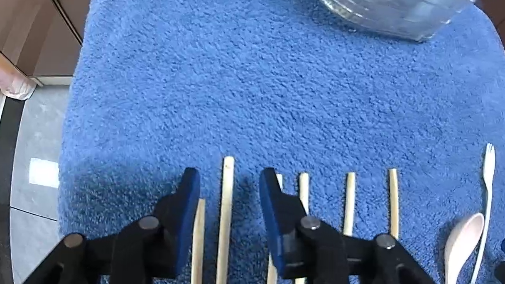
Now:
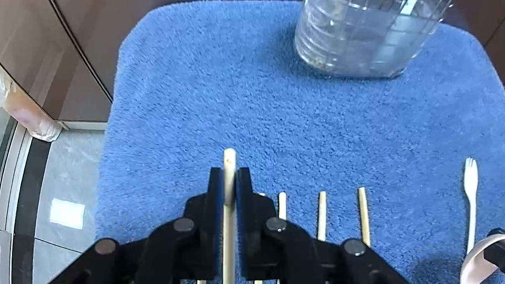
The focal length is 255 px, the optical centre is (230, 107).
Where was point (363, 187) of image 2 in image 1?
[394, 168]
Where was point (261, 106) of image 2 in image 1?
[275, 56]
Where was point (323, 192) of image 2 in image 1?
[352, 173]
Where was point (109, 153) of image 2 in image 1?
[73, 116]
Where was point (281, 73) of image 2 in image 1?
[298, 18]
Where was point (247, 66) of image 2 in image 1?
[256, 6]
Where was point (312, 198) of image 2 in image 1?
[338, 180]
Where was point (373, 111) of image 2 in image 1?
[402, 77]
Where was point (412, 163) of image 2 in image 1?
[440, 142]
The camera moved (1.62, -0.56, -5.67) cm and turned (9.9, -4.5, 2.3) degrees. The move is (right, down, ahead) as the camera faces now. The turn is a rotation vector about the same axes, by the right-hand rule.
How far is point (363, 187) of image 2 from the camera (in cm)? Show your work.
In image 1: (394, 168)
Lens distortion: too large to triangulate
Depth ≈ 18.6 cm
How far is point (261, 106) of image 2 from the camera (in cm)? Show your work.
In image 1: (275, 56)
Lens distortion: small
With the camera's turn undone = (275, 56) rotated by (-9.9, 4.5, -2.3) degrees = (294, 98)
Parallax in x = 294 − 261 = 33 px
Pixels from centre = 294 − 230 = 64 px
Depth = (focal length × move right − pixels from centre × move ahead) / parallax = (255 × 1.62 − 64 × (-5.67)) / 33 = (413.1 − (-362.88)) / 33 = 775.98 / 33 = 23.5 cm
